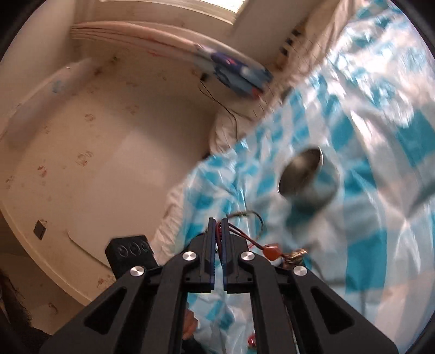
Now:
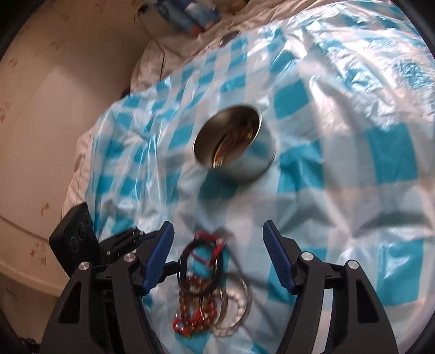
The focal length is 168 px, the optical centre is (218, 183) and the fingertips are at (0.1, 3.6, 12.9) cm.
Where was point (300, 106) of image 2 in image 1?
[349, 135]
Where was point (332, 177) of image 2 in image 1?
[380, 178]
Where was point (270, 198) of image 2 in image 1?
[338, 211]
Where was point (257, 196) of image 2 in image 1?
[329, 212]
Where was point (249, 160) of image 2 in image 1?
[320, 187]
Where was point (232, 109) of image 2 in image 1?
[302, 154]
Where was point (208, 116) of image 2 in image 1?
[285, 164]
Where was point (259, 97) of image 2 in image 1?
[321, 139]
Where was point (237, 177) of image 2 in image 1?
[312, 202]
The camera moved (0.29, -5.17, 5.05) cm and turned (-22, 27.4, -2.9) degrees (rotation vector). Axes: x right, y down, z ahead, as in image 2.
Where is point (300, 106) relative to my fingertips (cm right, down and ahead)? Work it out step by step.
Same point in image 1: (349, 135)
Lens distortion: too large to triangulate
Estimated depth ≈ 17.9 cm
Right of the camera ≈ 10.5 cm
Down from the camera ≈ -9.8 cm
Offset = (right, down, depth) - fingertips = (10.5, -9.8, 17.9) - (0.1, 3.6, 12.9) = (10.4, -13.4, 5.0) cm
Between the fingers? no
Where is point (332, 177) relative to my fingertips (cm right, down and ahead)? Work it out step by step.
Same point in image 1: (380, 178)
Lens distortion: too large to triangulate
Estimated depth ≈ 13.0 cm
Right of the camera ≈ 10.6 cm
Down from the camera ≈ -0.5 cm
Offset = (right, down, depth) - fingertips = (10.6, -0.5, 13.0) - (0.1, 3.6, 12.9) = (10.5, -4.1, 0.1) cm
Between the fingers? no
